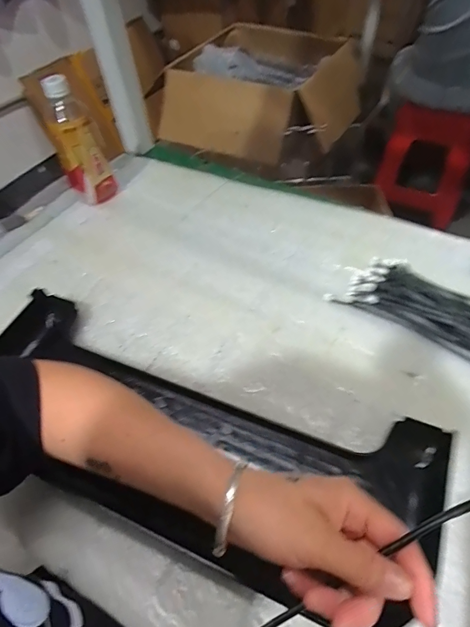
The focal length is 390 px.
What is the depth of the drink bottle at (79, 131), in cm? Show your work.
Edge pixels: (51, 75), (102, 203)
Actual span: about 21.3 cm
Span in pixels = sqrt((102 - 51)^2 + (203 - 75)^2) = 138 px
Depth = focal length * actual span / span in pixels = 390 * 21.3 / 138 = 60.2 cm
